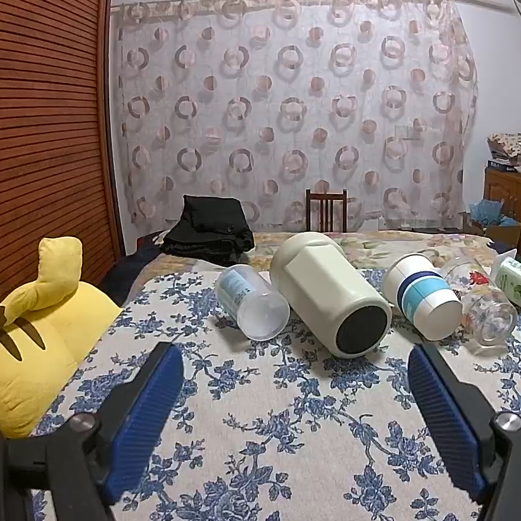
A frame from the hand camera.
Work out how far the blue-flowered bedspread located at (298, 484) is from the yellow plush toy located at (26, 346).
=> roughly 52.9 cm
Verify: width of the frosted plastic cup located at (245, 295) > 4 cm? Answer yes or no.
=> yes
